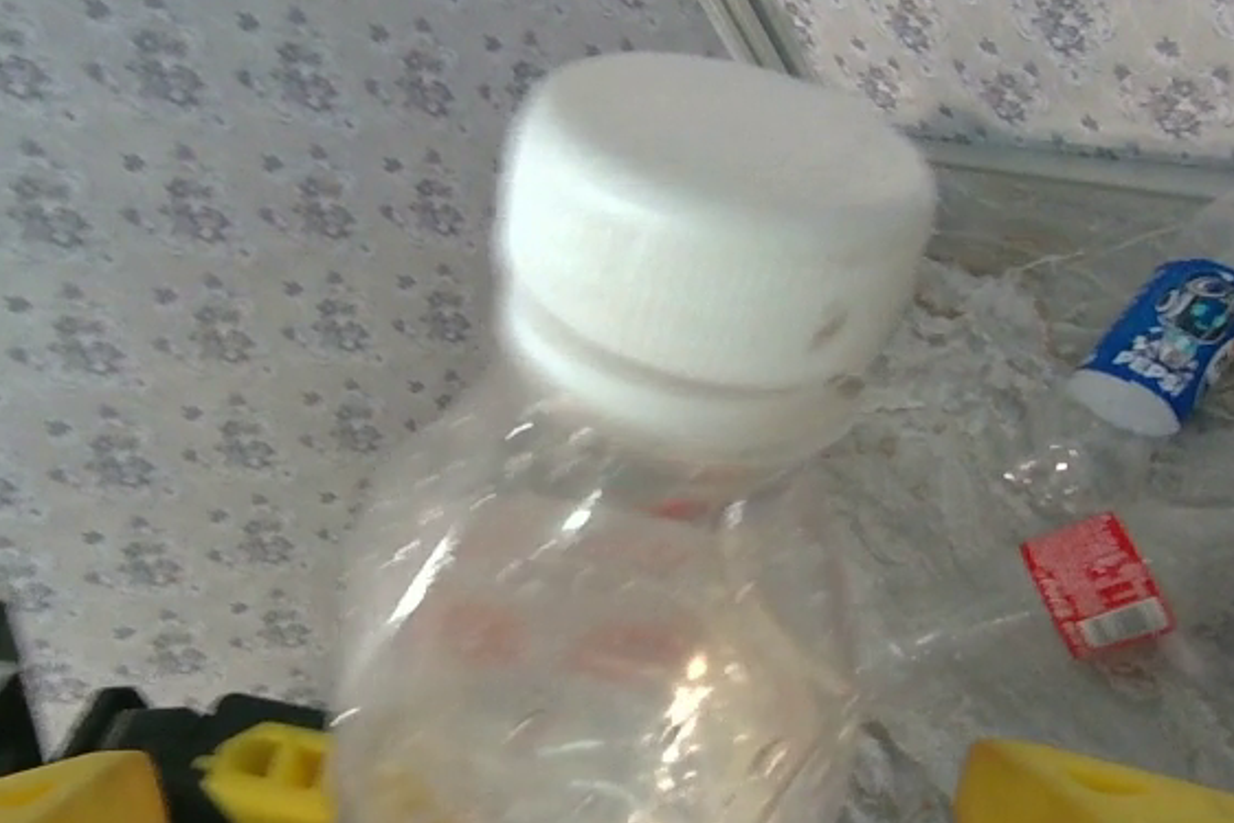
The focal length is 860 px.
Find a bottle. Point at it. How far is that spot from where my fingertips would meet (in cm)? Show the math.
Where the fingertips would meet: pixel (561, 788), depth ≈ 9.3 cm
Bottle: pixel (1092, 435), depth ≈ 49.0 cm
Forward = object depth − fingertip depth = 49.0 − 9.3 = 39.7 cm
Right of the fingertips ≈ 31.0 cm
Down from the fingertips ≈ -5.2 cm
Distance = √(forward² + right² + down²) = √(39.7² + 31.0² + (-5.2)²) = 50.6 cm
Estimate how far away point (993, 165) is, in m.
0.64
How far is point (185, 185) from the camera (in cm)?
56.2
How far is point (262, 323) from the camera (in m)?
0.62
